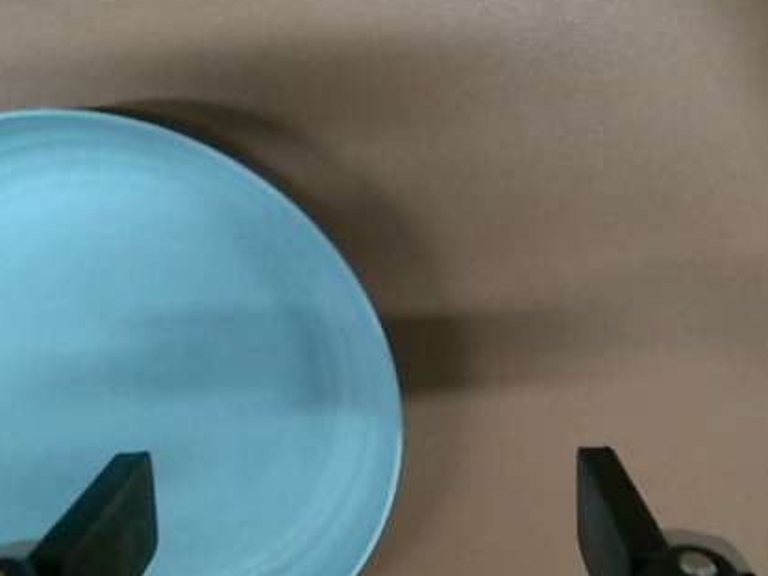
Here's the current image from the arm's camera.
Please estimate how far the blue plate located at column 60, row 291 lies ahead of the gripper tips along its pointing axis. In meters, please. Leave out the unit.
0.080
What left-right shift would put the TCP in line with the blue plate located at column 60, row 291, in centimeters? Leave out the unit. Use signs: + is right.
-10.8
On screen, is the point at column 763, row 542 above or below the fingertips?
below
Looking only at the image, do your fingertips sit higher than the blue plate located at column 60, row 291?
no
